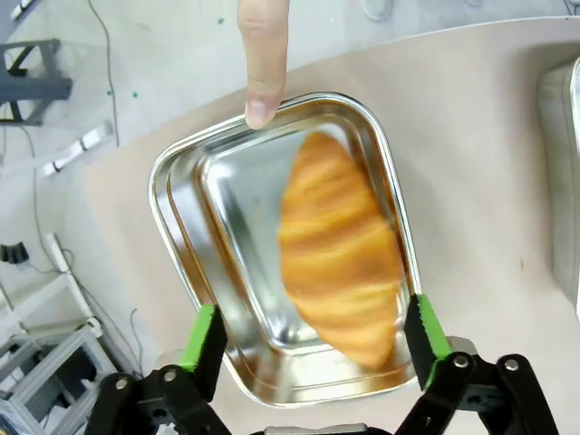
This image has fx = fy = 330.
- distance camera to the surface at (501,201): 7.5 in.
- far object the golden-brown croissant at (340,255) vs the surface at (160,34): The surface at (160,34).
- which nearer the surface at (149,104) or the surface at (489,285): The surface at (489,285).
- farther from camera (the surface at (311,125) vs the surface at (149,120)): The surface at (149,120).
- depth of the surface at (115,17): 39.9 in.
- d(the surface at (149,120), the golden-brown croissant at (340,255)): 46.7 in.
